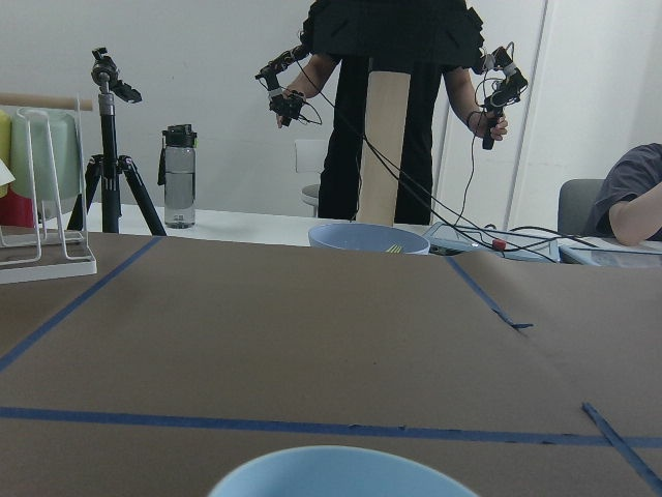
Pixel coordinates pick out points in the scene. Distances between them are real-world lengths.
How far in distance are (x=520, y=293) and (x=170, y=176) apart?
2.652 ft

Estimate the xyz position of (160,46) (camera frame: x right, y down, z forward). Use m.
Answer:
(-0.802, -0.964, 2.258)

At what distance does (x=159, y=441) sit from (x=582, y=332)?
1.276 feet

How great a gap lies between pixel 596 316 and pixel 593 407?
19.8 cm

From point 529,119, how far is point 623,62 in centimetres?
55.4

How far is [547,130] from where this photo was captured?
252.9 centimetres

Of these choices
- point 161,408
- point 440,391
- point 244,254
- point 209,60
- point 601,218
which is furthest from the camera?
point 209,60

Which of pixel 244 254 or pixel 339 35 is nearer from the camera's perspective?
pixel 244 254

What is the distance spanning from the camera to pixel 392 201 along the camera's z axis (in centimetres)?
124.3

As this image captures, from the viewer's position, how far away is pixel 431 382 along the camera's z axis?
1.152 ft

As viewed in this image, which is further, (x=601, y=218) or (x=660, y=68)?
(x=660, y=68)

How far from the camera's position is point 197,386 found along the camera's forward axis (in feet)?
1.057

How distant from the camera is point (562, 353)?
0.413m

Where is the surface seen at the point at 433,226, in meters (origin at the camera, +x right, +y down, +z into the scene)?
(0.259, -0.064, 1.220)

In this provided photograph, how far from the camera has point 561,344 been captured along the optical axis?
431 mm

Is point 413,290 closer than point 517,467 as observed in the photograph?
No

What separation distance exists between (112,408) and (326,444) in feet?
0.433

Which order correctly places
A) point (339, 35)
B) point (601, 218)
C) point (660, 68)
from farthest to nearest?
1. point (660, 68)
2. point (601, 218)
3. point (339, 35)

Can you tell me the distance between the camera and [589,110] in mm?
2516

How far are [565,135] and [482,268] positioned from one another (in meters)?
2.261

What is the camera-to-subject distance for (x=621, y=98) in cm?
251.2

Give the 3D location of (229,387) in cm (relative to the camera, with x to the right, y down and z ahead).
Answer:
(-6.9, 9.2, 32.4)

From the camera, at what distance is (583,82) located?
8.127 feet
